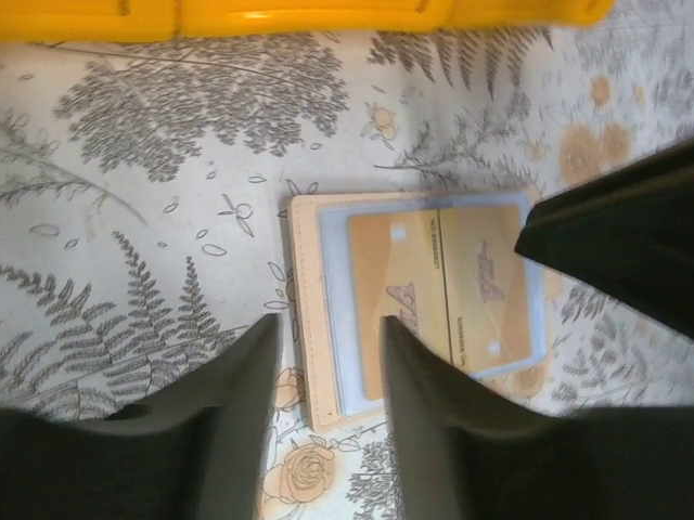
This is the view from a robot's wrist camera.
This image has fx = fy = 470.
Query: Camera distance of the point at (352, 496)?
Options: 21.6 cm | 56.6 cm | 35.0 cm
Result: 21.6 cm
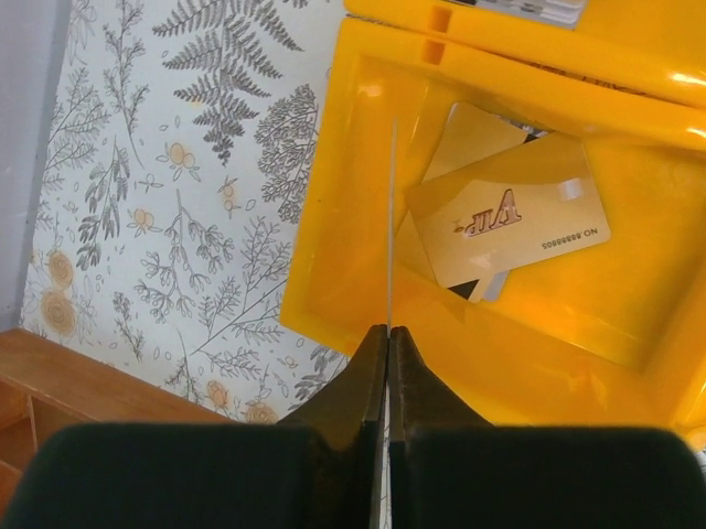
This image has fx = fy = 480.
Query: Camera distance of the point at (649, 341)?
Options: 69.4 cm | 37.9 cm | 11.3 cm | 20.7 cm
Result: 20.7 cm
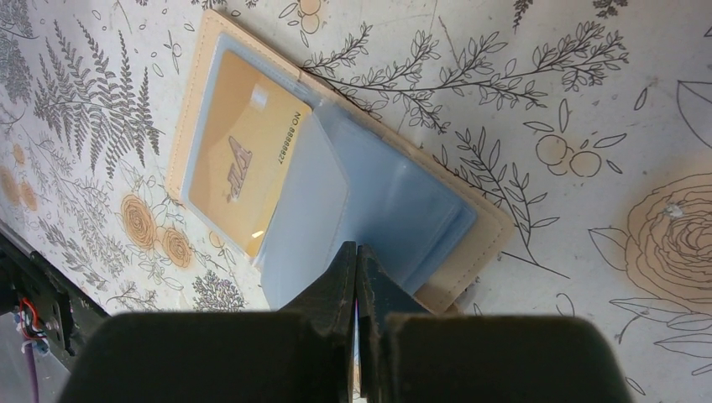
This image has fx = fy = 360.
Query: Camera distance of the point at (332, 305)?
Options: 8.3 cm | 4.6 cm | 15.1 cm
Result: 8.3 cm
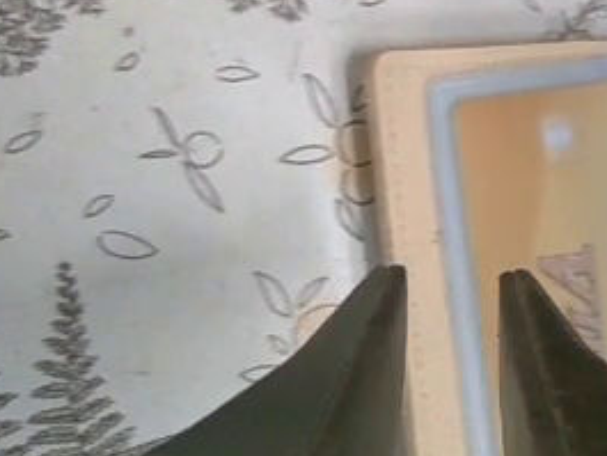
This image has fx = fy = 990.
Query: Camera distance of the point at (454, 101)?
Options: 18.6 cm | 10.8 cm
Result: 18.6 cm
